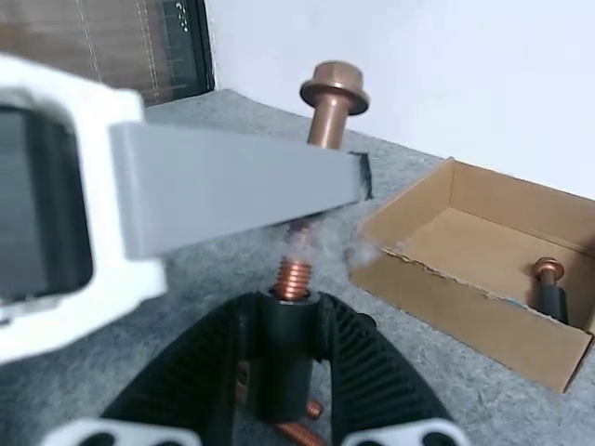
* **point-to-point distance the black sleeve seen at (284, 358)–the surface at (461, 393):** 16.2 cm.
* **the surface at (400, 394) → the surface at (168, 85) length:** 74.0 cm.
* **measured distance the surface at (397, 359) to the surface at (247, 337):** 4.2 cm.
